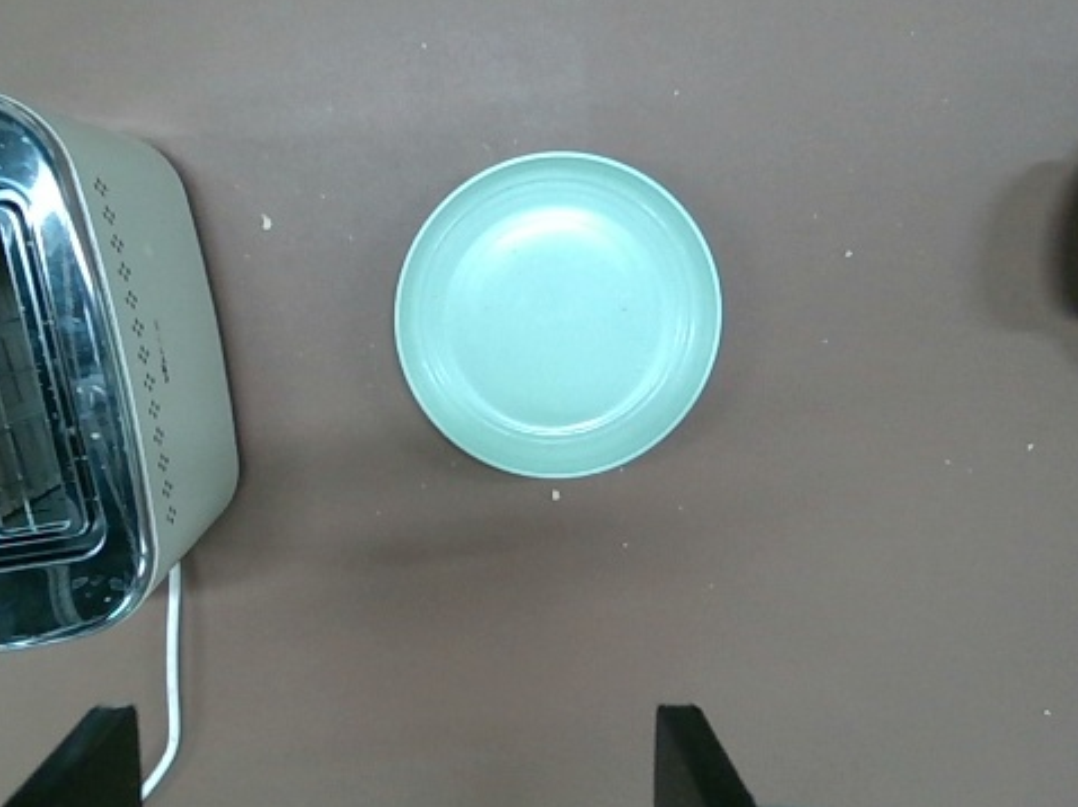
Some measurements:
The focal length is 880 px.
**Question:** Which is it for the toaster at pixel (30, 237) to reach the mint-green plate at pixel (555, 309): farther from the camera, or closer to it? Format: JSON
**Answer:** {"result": "farther"}

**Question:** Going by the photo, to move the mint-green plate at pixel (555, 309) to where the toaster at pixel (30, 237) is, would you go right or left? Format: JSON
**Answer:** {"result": "left"}

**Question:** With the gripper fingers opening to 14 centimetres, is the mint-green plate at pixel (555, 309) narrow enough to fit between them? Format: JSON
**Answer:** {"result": false}

